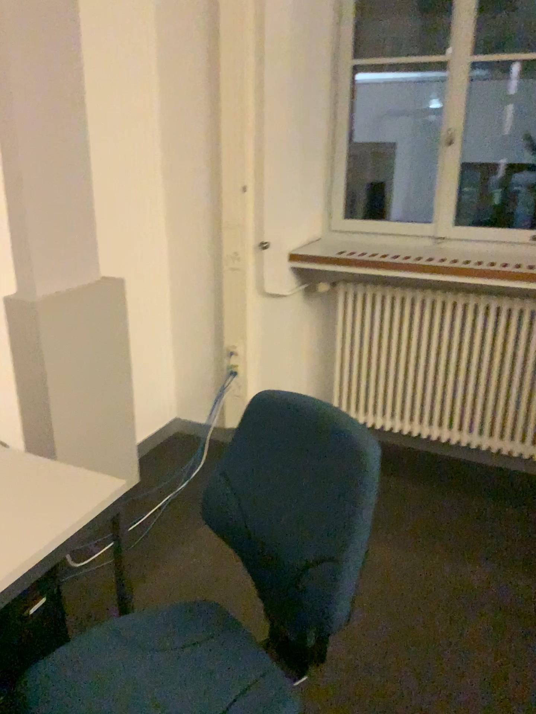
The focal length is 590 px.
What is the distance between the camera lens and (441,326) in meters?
2.76

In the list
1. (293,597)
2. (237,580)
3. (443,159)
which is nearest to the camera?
(293,597)

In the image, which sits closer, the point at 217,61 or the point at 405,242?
the point at 217,61

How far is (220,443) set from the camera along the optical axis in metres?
2.89

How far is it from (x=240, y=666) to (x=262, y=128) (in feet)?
6.79

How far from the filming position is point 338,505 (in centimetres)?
104

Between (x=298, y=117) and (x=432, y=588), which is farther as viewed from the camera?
(x=298, y=117)

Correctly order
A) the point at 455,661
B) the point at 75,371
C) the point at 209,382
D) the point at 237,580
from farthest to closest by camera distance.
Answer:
1. the point at 209,382
2. the point at 75,371
3. the point at 237,580
4. the point at 455,661

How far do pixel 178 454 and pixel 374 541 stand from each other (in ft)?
3.52

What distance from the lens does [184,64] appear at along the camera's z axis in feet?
8.53

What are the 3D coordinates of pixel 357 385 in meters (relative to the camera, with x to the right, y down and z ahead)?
(0.46, 0.18, 3.00)

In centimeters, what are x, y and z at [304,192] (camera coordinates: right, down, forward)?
(18, -76, 288)

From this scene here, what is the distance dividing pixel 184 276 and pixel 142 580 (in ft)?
4.64

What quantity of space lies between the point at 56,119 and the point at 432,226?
5.68 ft

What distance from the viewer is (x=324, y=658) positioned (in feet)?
3.76

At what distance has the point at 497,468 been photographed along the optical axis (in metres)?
2.83

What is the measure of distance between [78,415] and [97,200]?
2.89 feet

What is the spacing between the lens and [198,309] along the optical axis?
9.67ft

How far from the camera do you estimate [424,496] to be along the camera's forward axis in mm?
2641

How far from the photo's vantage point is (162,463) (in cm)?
289

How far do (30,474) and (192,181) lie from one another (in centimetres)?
172

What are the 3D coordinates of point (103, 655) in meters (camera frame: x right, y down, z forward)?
(-0.32, 0.60, 1.16)
